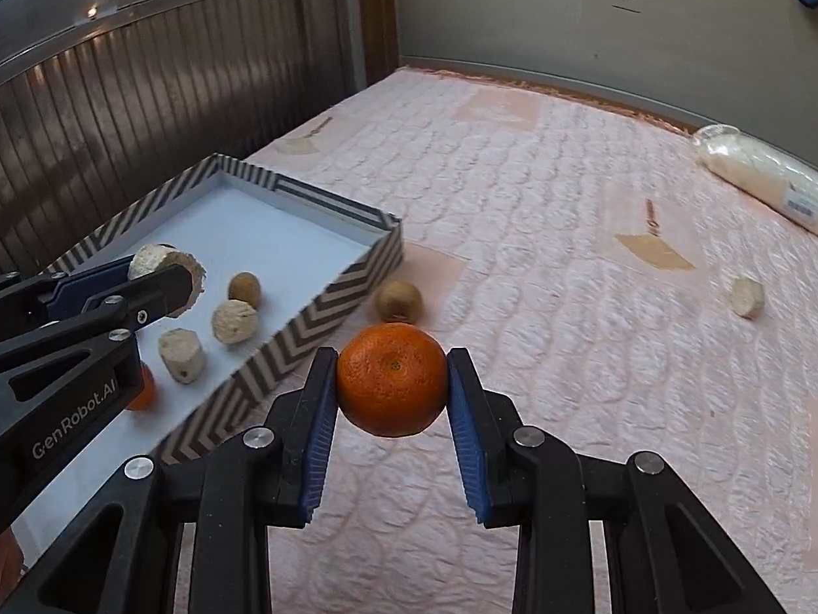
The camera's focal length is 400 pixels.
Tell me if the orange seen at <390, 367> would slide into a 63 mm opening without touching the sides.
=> yes
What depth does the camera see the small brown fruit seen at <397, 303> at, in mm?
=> From the viewpoint of this photo, the small brown fruit seen at <397, 303> is 233 mm away.
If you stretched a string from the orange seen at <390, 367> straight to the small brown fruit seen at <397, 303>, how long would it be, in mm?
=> From the orange seen at <390, 367> to the small brown fruit seen at <397, 303> it is 129 mm.
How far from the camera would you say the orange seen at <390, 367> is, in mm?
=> Along the camera's viewing axis, the orange seen at <390, 367> is 104 mm out.
